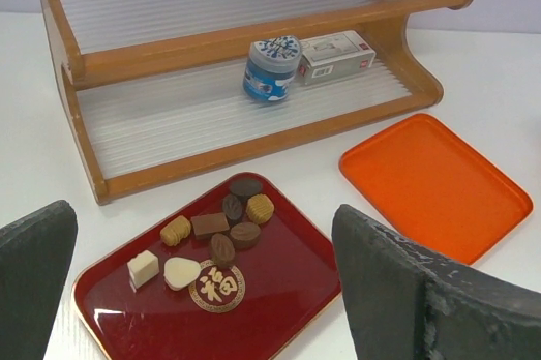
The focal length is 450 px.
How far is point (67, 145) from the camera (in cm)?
51.9
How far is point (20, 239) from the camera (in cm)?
10.9
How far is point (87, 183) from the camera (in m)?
0.49
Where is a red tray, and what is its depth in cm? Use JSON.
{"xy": [186, 352], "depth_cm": 39.5}
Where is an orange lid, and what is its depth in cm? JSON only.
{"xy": [436, 188], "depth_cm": 55.1}
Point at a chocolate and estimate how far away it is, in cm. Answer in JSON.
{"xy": [244, 232], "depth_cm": 46.1}
